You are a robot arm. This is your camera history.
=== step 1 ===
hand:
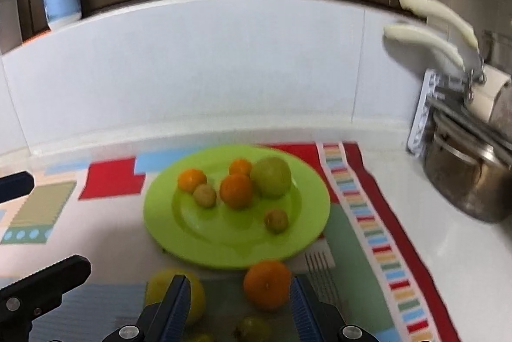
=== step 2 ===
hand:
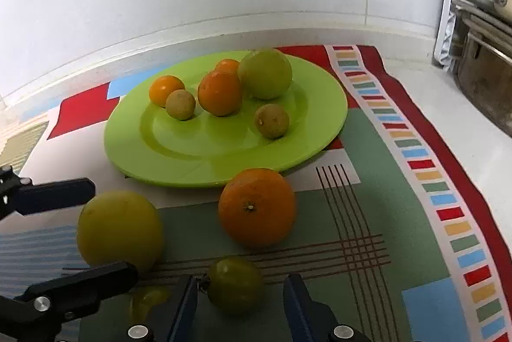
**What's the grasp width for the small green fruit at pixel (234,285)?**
2.7 cm

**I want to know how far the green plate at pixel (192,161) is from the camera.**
18.7 cm

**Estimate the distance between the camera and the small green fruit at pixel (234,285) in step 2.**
11.8 cm

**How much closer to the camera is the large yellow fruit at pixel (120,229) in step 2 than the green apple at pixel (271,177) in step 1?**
18.5 cm

